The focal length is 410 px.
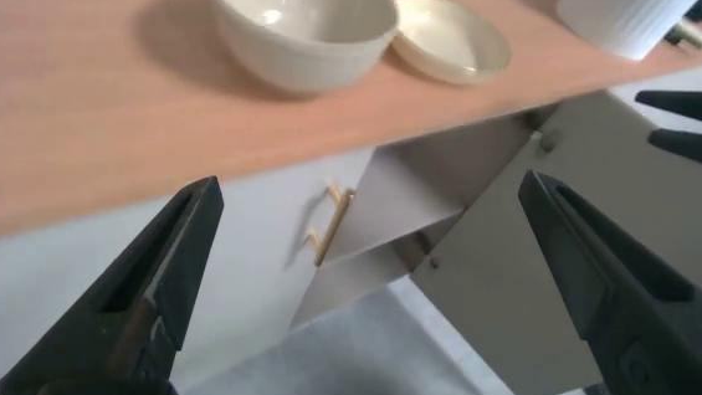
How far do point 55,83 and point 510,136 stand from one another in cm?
63.5

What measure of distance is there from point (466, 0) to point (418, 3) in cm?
15.5

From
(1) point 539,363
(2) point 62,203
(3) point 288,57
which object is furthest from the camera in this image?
(1) point 539,363

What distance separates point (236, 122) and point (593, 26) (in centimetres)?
54.8

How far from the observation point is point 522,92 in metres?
0.407

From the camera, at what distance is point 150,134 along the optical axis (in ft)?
0.742

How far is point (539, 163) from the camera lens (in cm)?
65.9

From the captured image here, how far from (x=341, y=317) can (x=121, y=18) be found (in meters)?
0.850

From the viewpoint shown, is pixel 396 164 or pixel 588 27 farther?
pixel 396 164

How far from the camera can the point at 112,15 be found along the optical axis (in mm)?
288

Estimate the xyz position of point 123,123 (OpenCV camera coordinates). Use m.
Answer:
(-0.126, -0.041, 0.226)

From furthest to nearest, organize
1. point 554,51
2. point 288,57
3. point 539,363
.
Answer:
point 539,363, point 554,51, point 288,57

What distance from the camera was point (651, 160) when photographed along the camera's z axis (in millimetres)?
545

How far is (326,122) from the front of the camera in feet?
0.924

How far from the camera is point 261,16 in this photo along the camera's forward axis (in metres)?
0.335

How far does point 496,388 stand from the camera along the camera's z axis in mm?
1042

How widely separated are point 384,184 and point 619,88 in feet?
1.310

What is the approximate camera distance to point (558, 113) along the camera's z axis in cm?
61.3

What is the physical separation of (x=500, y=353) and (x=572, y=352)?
167 mm

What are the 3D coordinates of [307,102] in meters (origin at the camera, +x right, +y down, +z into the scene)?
(-0.030, -0.067, 0.289)

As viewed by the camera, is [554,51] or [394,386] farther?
[394,386]

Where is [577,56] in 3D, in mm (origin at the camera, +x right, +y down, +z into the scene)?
(293, -183, 536)

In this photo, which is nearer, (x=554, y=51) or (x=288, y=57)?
(x=288, y=57)
